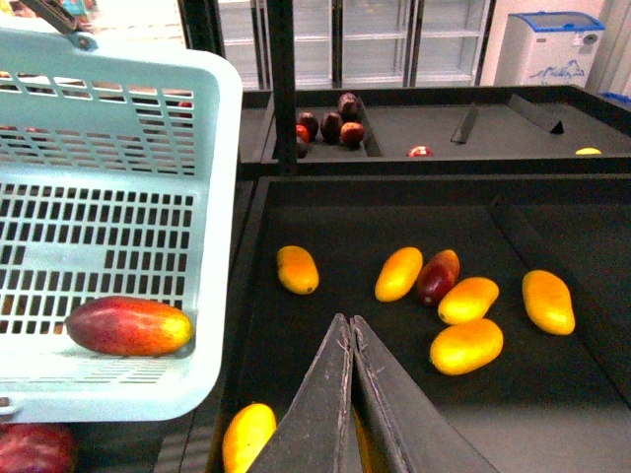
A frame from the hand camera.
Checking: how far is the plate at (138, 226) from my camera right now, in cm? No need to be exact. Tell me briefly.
I can't answer that: there isn't a plate in the photo.
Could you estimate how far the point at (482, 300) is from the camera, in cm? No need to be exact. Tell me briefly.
That's 62 centimetres.
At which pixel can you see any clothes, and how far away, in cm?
I can't find the clothes in this picture.
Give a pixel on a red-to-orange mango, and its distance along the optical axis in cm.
(129, 326), 37 centimetres
